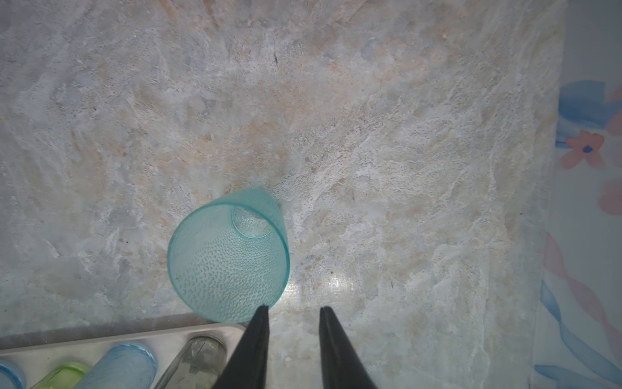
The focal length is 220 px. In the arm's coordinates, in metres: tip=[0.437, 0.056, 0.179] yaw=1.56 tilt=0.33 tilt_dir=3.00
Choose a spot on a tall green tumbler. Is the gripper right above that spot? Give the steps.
Tall green tumbler: at (245, 229)
Where the gripper would land: (292, 220)
Gap right in the image ≈ -0.057 m
Gap up in the image ≈ -0.010 m
Image right, in the arm's axes = (cos(yaw), sin(yaw)) = (cos(1.56), sin(1.56)) = (0.011, 1.000)
Image up, in the arm's axes = (-sin(yaw), cos(yaw)) = (-1.000, 0.011)
Move = gap right · image right + gap up · image up = -0.057 · (0.011, 1.000) + (-0.010) · (-1.000, 0.011) = (0.009, -0.057) m
New position = tip + move = (0.437, 0.056) + (0.009, -0.057) = (0.446, -0.001) m
Distance to move = √(0.009² + (-0.057)²) = 0.058 m
Lined up (within 0.02 m)? 0.058 ≥ 0.02, so no
